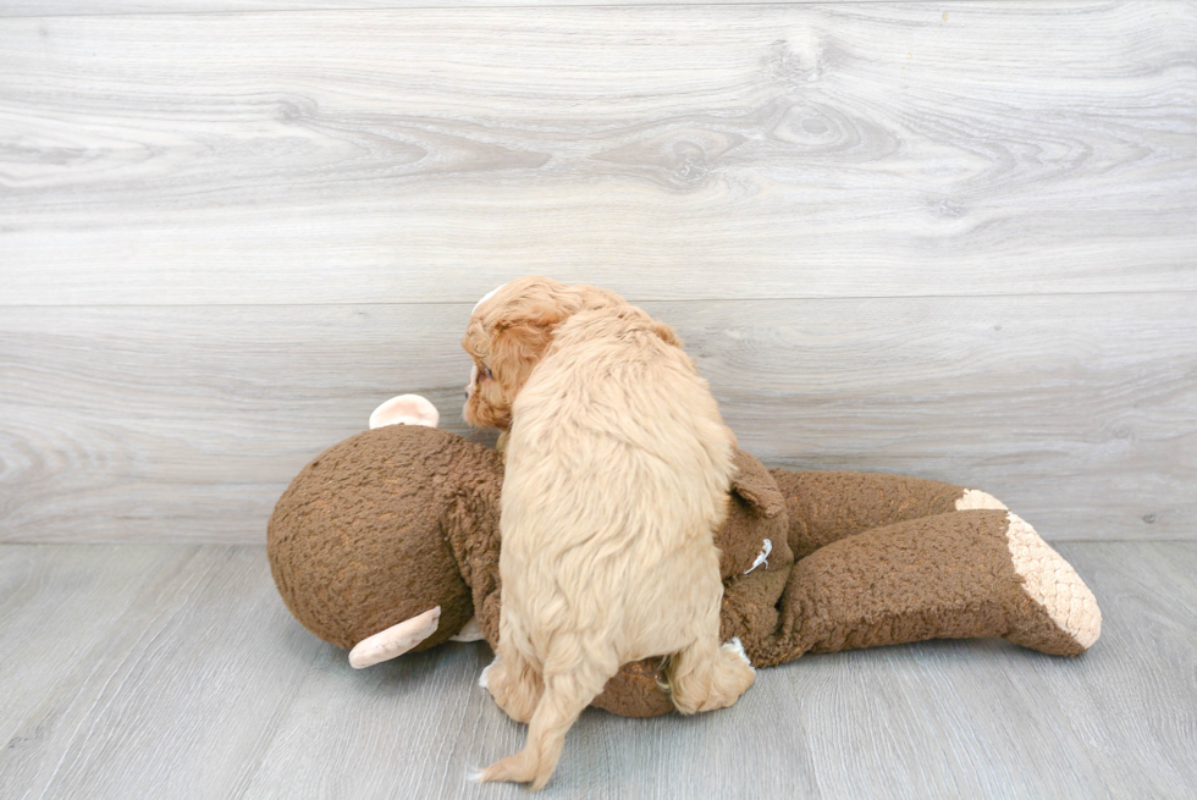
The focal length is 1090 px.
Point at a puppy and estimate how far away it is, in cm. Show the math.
Location: (597, 508)
Endpoints: (550, 776), (583, 288)
Apparent span = √((583 − 550)² + (776 − 288)²) = 489 px
Real span ≈ 31.0 cm
Depth = focal length × real span / apparent span = 1090 × 31.0 / 489 = 69.1 cm
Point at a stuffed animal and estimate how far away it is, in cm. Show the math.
Location: (774, 549)
Endpoints: (268, 536), (1092, 597)
Apparent span = √((1092 − 268)² + (597 − 536)²) = 826 px
Real span ≈ 60.7 cm
Depth = focal length × real span / apparent span = 1090 × 60.7 / 826 = 80.1 cm
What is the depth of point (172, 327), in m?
0.94
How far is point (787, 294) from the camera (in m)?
0.91
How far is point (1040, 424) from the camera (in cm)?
95.0
